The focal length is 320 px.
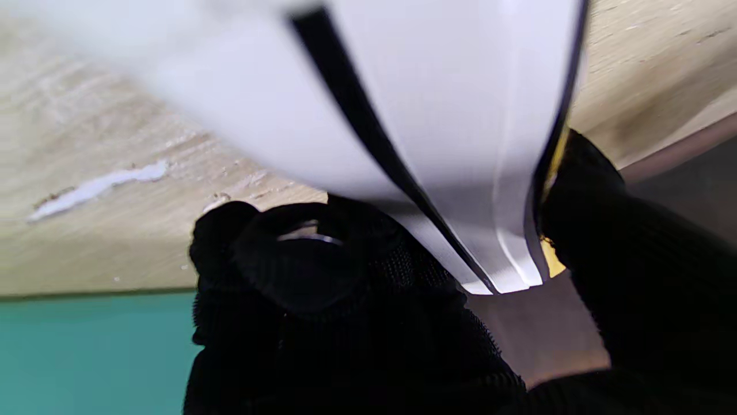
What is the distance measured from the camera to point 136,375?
0.173 meters

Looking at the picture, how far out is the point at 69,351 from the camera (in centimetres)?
16.1

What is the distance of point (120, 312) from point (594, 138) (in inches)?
14.51

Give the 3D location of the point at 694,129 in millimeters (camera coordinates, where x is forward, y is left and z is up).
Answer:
(356, -367, 86)

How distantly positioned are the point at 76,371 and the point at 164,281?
6.0 centimetres

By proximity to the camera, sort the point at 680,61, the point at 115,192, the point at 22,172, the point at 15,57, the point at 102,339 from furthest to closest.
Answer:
the point at 680,61 → the point at 102,339 → the point at 115,192 → the point at 22,172 → the point at 15,57

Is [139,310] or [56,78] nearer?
[56,78]

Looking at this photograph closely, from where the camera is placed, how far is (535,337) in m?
0.385

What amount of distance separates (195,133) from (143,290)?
5.54 inches

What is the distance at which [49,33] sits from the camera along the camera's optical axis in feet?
0.257

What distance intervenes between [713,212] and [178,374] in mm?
549

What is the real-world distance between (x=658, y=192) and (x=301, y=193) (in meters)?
0.443

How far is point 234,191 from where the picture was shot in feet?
0.516

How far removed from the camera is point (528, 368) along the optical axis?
37.3 cm

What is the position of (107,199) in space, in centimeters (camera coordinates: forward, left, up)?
(12.9, 11.2, 0.2)

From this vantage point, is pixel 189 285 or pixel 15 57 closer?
pixel 15 57

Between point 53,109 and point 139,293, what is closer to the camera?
point 53,109

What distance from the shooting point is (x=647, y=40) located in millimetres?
177

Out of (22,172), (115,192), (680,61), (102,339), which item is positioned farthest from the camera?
(680,61)

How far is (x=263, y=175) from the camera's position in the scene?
0.508ft

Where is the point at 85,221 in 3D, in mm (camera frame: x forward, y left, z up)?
(135, 126, -7)

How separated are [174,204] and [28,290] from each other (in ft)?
0.310

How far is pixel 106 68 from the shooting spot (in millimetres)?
90
